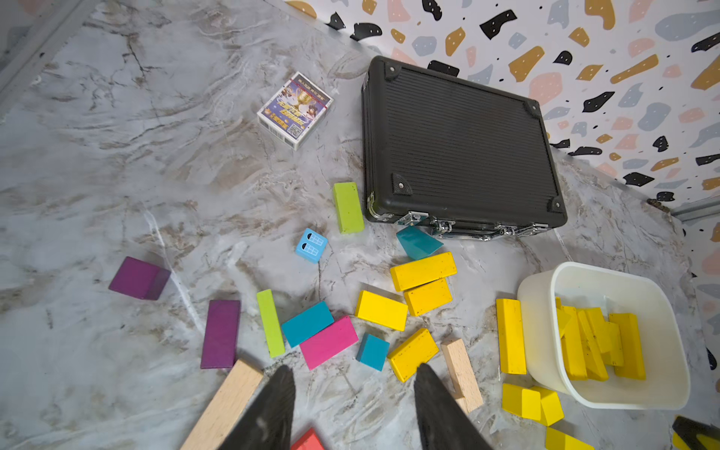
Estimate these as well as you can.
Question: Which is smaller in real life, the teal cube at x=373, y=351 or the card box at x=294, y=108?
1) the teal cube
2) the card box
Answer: 1

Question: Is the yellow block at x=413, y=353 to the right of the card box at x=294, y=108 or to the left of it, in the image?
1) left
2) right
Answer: 2

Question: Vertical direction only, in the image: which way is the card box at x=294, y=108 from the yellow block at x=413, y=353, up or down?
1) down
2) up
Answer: 2

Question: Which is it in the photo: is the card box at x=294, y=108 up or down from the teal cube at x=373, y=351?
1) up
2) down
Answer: 1

